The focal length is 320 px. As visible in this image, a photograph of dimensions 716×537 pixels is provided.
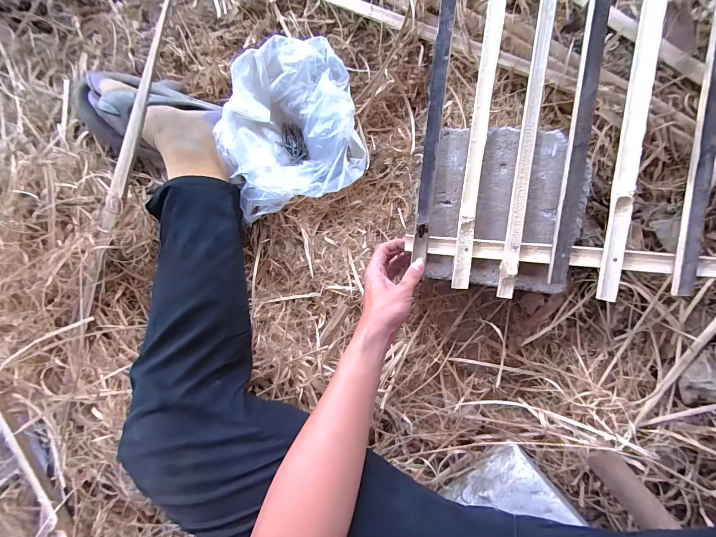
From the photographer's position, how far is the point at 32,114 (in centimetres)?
50.9

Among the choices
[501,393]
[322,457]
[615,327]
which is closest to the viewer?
[322,457]

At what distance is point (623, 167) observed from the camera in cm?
37.5

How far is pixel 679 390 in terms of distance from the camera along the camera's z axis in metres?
0.432

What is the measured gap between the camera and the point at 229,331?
42.9 cm

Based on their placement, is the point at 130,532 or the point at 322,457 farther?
the point at 130,532

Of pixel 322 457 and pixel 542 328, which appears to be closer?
pixel 322 457

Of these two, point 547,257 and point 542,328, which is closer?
point 547,257

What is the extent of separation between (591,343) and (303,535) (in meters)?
0.454

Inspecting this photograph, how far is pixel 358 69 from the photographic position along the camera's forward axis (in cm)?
52.1

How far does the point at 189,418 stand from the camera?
0.349 metres

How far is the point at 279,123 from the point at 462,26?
31.1cm

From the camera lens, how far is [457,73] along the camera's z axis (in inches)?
18.83

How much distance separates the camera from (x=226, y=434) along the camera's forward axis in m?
0.351

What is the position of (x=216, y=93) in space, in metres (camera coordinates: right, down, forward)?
(-0.239, -0.296, 0.539)

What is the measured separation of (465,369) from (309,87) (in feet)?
1.704

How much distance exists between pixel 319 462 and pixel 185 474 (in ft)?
0.468

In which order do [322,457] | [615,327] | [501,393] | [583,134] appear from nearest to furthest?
[322,457], [583,134], [615,327], [501,393]

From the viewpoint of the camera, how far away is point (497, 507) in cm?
41.3

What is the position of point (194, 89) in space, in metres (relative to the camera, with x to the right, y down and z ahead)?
(-0.276, -0.303, 0.540)

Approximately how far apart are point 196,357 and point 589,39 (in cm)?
59.9

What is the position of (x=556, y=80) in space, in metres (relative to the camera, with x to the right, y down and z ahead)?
(0.275, -0.261, 0.442)

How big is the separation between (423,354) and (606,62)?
1.640 feet
